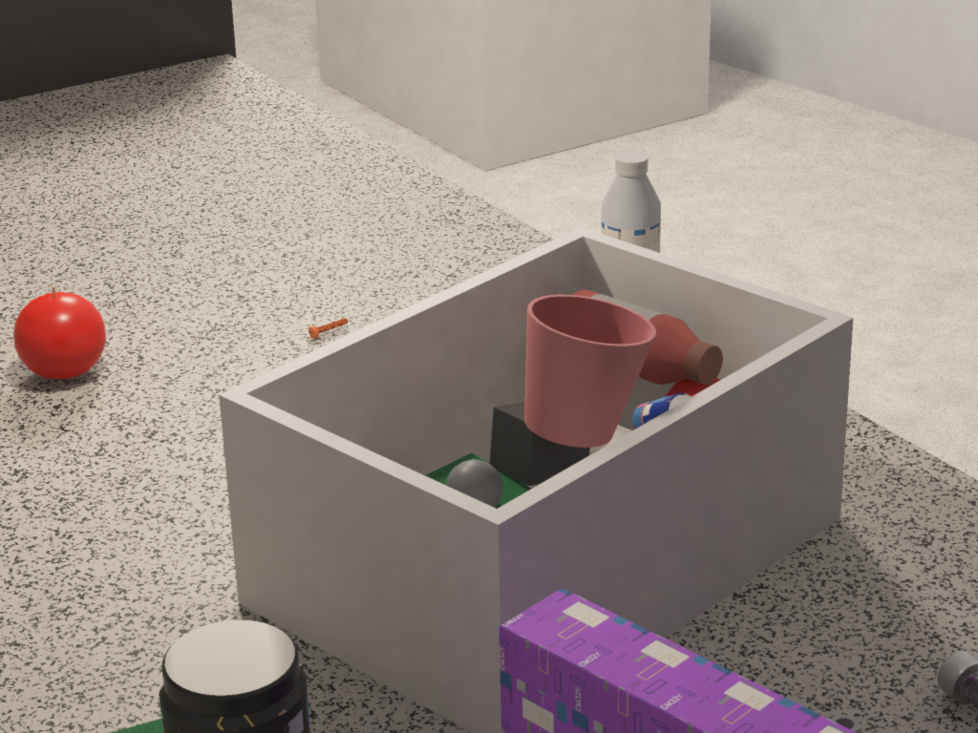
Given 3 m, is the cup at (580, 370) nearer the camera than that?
Yep
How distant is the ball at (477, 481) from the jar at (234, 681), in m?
0.30
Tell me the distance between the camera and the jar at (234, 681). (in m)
1.14
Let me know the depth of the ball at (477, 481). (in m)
1.40
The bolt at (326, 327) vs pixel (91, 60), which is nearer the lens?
bolt at (326, 327)
